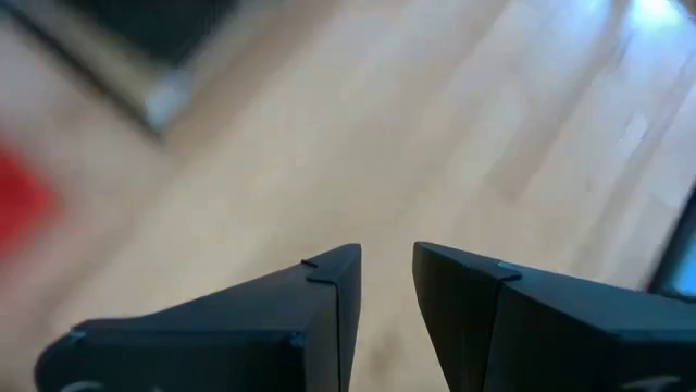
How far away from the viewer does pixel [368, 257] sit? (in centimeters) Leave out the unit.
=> 36.9
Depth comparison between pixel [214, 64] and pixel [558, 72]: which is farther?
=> pixel [558, 72]
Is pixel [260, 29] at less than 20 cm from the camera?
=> no
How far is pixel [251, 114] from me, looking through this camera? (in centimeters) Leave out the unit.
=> 36.4
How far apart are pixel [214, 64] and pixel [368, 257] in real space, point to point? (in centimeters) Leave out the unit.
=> 25.2
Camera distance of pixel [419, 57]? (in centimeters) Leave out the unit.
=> 40.6
